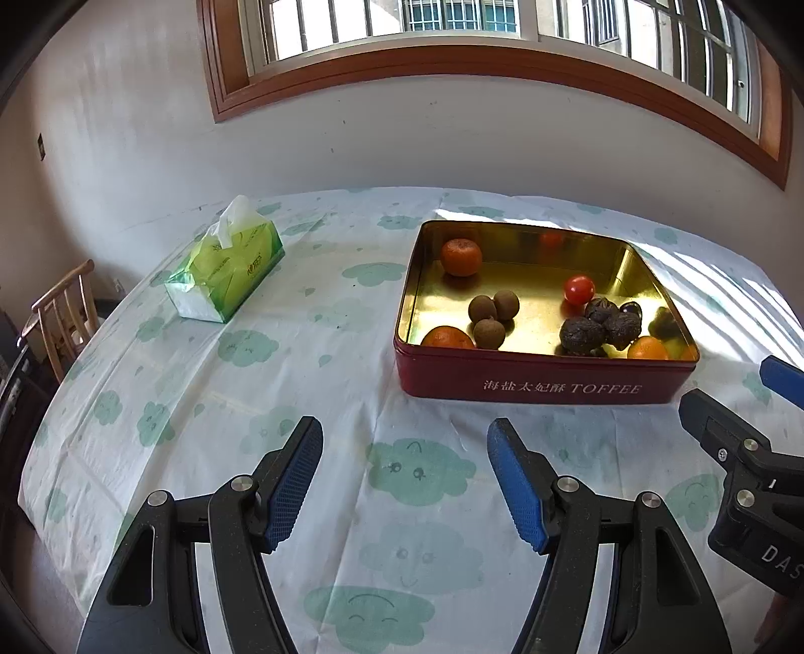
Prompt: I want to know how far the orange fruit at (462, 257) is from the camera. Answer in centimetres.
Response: Approximately 29.1 centimetres.

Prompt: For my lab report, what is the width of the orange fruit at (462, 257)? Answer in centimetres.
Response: The orange fruit at (462, 257): about 4.2 centimetres.

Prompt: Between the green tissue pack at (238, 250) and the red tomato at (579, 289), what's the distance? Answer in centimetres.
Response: Roughly 35.6 centimetres.

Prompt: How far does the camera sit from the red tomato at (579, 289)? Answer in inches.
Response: I'd say 10.0 inches.

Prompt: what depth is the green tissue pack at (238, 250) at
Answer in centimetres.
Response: Around 30.2 centimetres.

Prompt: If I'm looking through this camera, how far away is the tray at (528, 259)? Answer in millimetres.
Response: About 313 millimetres from the camera.

